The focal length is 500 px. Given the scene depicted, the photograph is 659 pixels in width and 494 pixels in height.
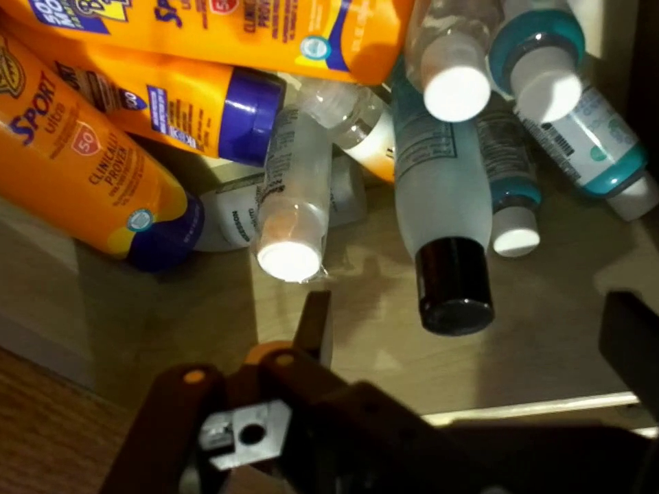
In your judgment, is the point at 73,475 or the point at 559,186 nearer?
the point at 73,475

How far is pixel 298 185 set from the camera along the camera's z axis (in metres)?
0.240

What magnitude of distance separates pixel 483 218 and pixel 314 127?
0.377 ft

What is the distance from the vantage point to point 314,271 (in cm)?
23.5

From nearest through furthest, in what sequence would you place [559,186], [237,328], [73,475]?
[73,475] < [559,186] < [237,328]

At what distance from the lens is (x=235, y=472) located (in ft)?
0.706

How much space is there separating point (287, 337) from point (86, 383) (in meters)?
0.105

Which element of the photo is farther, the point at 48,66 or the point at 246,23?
the point at 48,66

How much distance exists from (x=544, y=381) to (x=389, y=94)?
0.162 m

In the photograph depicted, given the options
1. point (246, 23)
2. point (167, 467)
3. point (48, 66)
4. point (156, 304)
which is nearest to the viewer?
point (167, 467)

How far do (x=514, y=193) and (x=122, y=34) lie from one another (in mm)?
184

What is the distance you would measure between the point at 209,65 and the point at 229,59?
19mm

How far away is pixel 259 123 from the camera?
245mm

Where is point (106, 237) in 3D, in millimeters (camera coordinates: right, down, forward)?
(-111, -5, 263)

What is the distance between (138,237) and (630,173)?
24.4cm

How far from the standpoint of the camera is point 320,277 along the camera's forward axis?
11.67 inches

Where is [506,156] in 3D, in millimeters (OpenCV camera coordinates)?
(91, -47, 252)

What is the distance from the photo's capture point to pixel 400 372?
246 mm

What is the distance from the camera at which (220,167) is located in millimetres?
318

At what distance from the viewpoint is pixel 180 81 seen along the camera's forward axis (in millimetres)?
236

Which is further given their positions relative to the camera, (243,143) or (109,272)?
(109,272)

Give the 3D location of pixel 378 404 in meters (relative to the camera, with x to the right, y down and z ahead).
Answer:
(0.009, 0.029, 0.091)

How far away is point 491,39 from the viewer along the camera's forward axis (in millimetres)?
182
